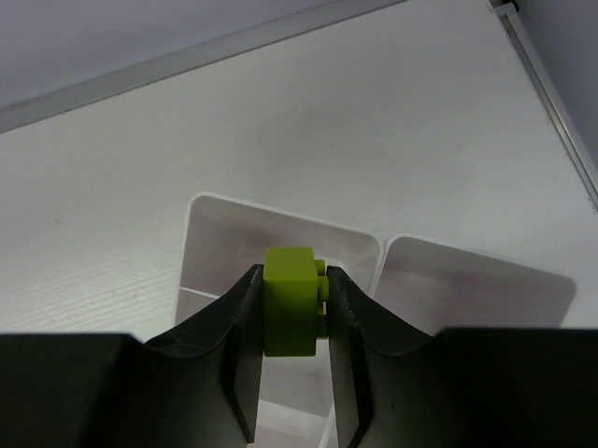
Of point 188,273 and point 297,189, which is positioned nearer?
point 188,273

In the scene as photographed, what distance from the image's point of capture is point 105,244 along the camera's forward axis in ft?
0.99

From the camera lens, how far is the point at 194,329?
0.08m

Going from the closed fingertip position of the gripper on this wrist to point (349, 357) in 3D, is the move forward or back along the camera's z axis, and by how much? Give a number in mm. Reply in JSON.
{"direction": "back", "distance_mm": 79}

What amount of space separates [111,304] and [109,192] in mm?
93

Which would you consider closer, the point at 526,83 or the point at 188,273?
the point at 188,273

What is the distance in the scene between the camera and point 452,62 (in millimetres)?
336

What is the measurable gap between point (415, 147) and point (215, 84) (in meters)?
0.18

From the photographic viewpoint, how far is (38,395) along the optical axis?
0.102ft

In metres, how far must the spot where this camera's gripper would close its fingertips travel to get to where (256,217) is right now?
0.05

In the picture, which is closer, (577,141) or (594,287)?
(594,287)

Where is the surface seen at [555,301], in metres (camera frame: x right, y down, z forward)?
(0.134, 0.041, 0.188)

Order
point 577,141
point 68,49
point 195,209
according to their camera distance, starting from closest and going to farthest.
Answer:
point 195,209
point 68,49
point 577,141

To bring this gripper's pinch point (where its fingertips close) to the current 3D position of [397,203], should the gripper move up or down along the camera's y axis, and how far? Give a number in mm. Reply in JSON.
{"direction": "up", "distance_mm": 37}

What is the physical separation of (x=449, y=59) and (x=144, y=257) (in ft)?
1.06

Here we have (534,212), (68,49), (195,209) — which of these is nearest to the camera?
(195,209)

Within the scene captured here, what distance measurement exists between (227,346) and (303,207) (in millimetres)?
242

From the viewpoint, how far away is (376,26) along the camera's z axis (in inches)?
13.39

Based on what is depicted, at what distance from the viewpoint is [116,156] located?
31.3cm

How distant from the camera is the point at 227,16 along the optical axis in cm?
32.3

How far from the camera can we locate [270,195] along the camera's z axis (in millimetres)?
311

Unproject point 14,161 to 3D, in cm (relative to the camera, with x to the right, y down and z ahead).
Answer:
(-23.9, -5.2, 31.0)

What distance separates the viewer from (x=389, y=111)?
0.33m

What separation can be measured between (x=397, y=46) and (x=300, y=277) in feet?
0.97

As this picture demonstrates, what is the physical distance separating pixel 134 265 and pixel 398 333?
269 mm

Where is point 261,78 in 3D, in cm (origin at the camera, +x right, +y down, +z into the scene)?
(-3.1, -12.8, 32.8)

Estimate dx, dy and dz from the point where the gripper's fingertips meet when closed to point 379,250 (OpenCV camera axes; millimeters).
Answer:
(40, -7, 26)
